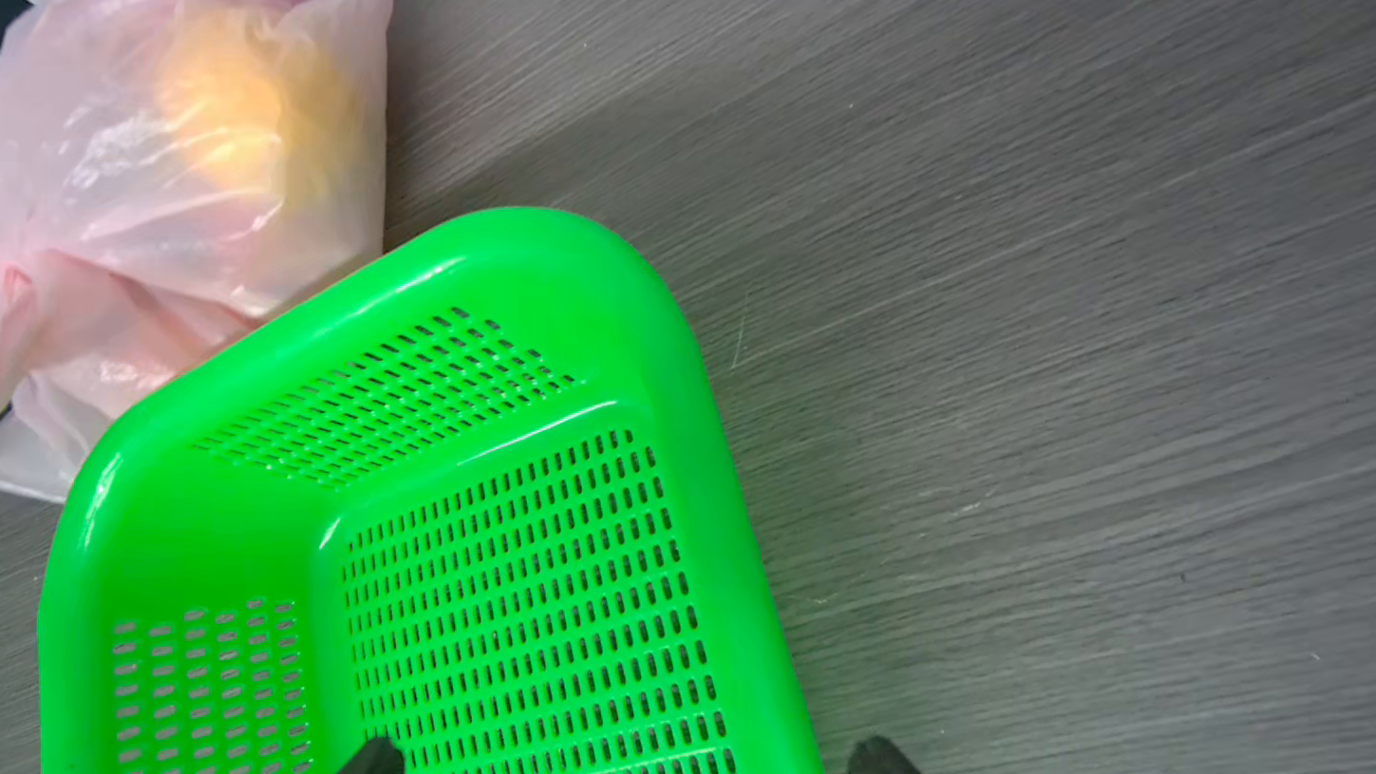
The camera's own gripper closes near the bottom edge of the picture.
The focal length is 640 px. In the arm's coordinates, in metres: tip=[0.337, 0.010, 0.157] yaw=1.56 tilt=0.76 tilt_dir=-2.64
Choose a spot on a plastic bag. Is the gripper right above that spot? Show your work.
Plastic bag: at (173, 181)
Where the gripper would land: (746, 686)
Gap right in the image ≈ -0.220 m
Gap up in the image ≈ 0.154 m
Image right, in the arm's axes = (cos(yaw), sin(yaw)) = (cos(1.56), sin(1.56)) = (0.011, 1.000)
Image up, in the arm's axes = (-sin(yaw), cos(yaw)) = (-1.000, 0.011)
Move = gap right * image right + gap up * image up = -0.220 * (0.011, 1.000) + 0.154 * (-1.000, 0.011) = (-0.156, -0.218) m
Goal = tip + move = (0.337, 0.010) + (-0.156, -0.218) = (0.181, -0.208) m
Distance to move = sqrt((-0.156)^2 + (-0.218)^2) = 0.268 m
Lined up (within 0.02 m)? 0.268 >= 0.02, so no
